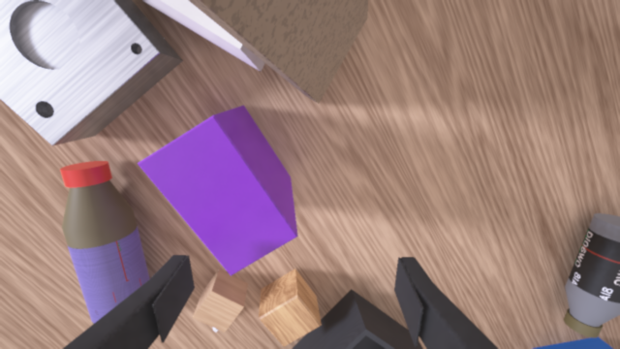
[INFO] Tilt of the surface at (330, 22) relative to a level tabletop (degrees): 71 degrees
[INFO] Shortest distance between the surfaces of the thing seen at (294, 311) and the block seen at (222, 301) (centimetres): 1.5 cm
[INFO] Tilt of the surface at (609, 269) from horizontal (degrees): 52 degrees
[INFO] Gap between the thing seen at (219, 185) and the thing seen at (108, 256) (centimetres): 7.2 cm
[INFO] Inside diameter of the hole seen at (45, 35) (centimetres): 3.9 cm
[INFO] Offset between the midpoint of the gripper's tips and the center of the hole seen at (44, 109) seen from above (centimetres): 17.3 cm
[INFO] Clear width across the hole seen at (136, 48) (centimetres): 0.7 cm
